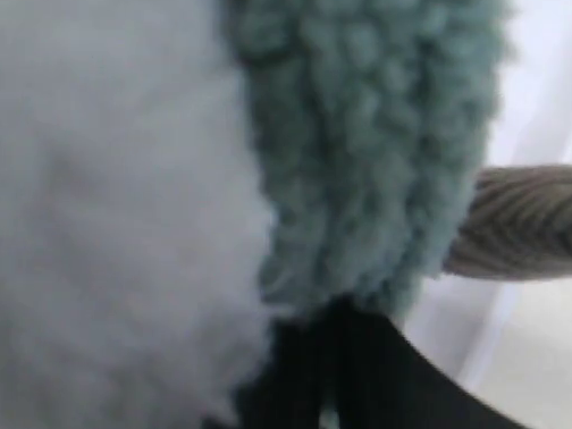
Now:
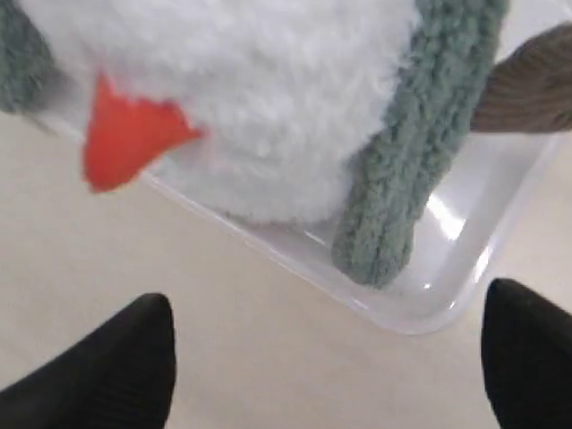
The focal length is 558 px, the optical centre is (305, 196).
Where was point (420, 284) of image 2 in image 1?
hidden
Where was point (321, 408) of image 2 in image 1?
out of view
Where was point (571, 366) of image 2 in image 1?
on the gripper
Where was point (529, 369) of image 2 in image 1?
on the gripper
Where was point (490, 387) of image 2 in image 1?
on the gripper
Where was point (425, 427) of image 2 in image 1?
out of view
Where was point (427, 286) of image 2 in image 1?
hidden
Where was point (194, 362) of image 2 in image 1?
out of view
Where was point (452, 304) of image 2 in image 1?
hidden
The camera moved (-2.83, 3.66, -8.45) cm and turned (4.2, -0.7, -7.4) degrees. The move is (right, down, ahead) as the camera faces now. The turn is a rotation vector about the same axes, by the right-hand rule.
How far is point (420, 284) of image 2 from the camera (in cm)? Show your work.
Match in image 1: hidden, so can't triangulate
Estimated depth ~ 27.9 cm
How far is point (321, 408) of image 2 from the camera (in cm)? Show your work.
Match in image 1: out of view, so can't triangulate
Estimated depth ~ 28.3 cm
